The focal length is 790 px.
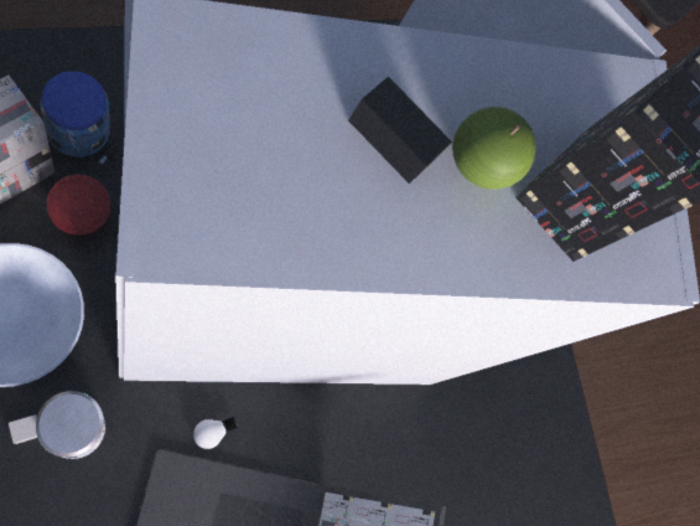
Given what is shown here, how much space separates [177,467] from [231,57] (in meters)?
0.62

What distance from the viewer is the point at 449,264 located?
0.57m

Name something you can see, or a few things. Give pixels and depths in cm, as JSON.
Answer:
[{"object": "block", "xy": [398, 129], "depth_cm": 54.7}, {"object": "box", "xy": [656, 150], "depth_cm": 46.8}, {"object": "jar", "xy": [76, 113], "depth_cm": 100.5}, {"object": "bowl", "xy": [5, 315], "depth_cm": 101.4}]

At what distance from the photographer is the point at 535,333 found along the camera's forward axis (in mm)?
729

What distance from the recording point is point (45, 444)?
893mm

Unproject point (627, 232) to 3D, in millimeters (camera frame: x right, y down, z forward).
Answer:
(187, -20, 534)

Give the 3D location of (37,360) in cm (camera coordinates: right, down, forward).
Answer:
(-39.7, 12.4, 100.1)

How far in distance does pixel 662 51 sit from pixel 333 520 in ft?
2.24

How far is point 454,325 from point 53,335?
1.905 feet

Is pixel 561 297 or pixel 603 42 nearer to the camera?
pixel 561 297

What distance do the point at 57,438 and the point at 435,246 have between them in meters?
0.55

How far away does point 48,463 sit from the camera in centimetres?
98.9

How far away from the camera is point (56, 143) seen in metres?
1.06

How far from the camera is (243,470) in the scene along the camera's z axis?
1.04 meters

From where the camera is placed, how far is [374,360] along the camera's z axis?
0.89 meters

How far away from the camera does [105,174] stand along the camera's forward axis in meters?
1.10
